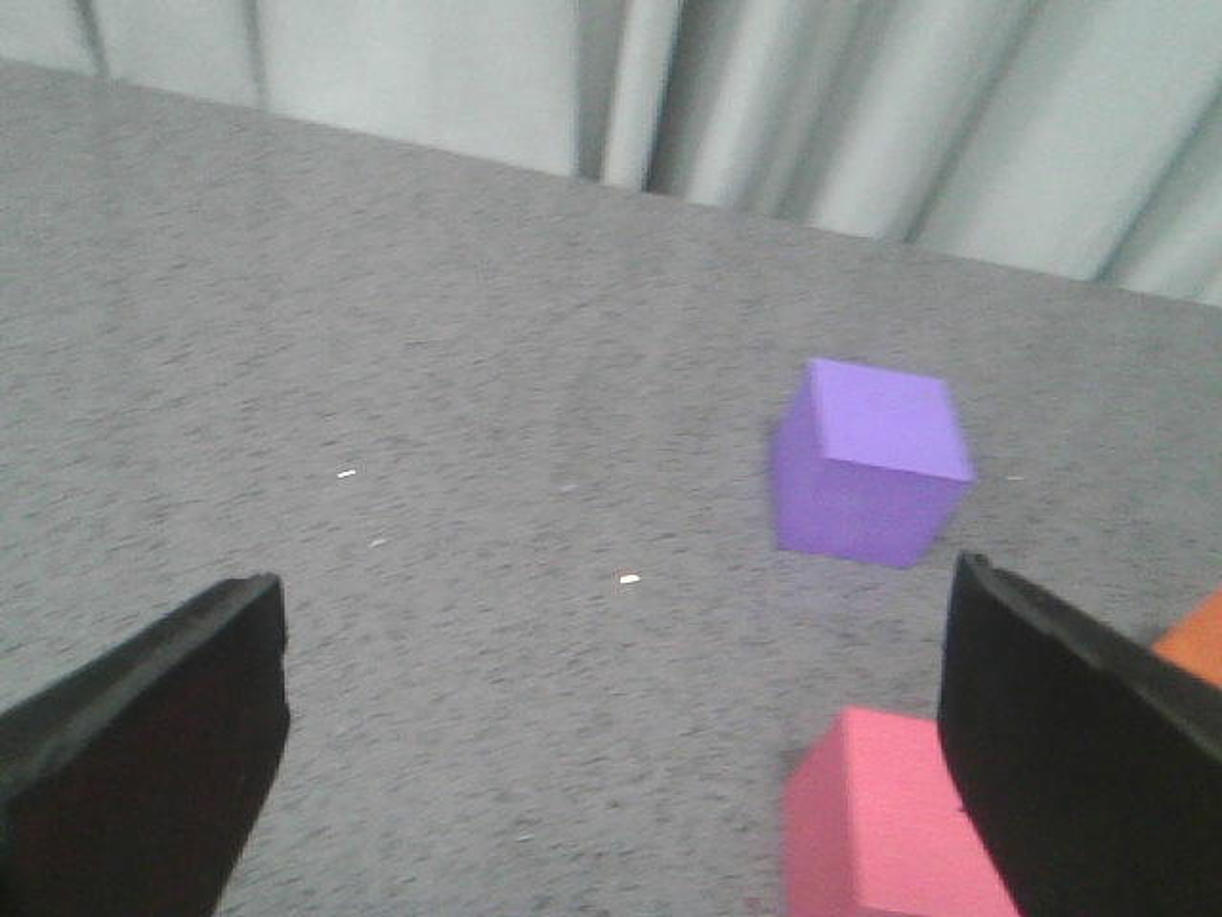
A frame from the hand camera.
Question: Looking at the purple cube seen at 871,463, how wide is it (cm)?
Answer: 9 centimetres.

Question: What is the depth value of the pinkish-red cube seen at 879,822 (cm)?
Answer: 27 centimetres.

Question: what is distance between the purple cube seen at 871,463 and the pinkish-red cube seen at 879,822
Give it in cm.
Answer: 14 centimetres.

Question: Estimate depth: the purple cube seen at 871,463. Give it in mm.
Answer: 369 millimetres.

